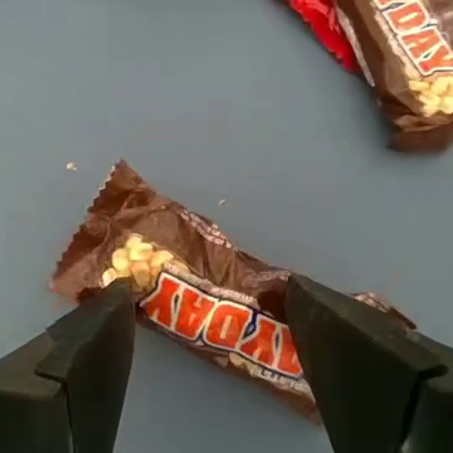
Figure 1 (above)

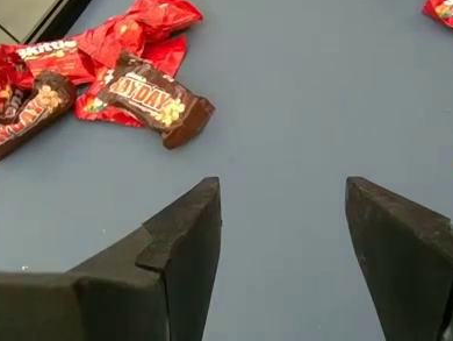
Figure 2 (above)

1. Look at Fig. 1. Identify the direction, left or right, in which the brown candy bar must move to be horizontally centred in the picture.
left
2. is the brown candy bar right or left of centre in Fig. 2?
left
